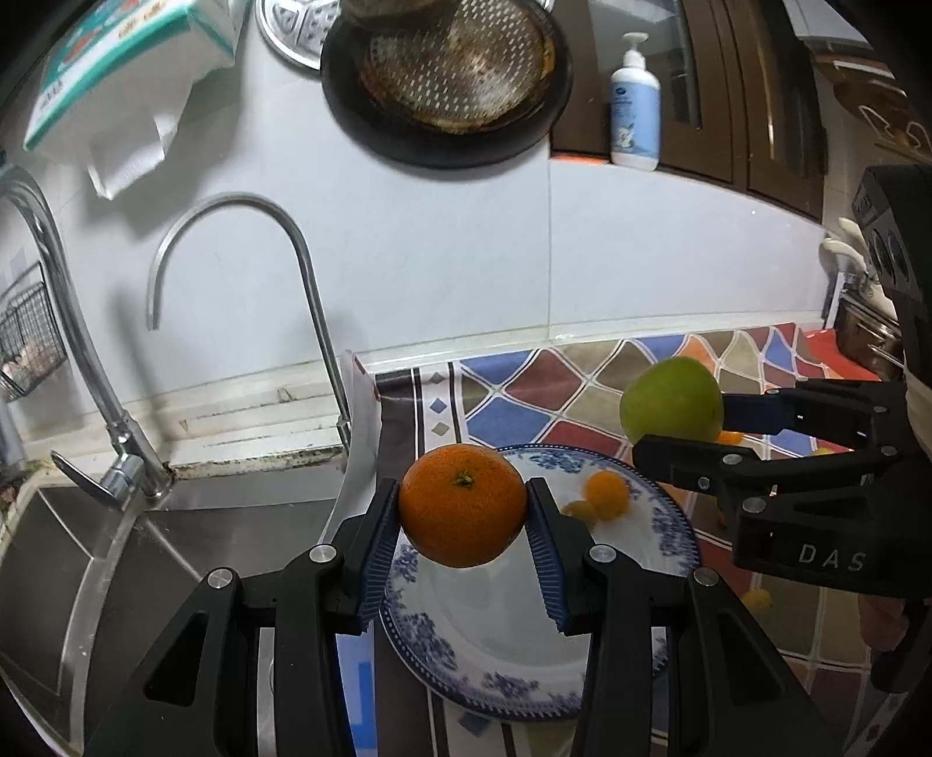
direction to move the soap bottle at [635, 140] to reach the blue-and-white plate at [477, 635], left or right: left
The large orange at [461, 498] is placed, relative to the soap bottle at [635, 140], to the left in this shot.
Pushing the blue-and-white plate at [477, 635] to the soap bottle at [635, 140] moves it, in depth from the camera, farther
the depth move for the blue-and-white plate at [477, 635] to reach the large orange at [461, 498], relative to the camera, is closer
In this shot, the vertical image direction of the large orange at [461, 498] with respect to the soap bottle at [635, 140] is down.
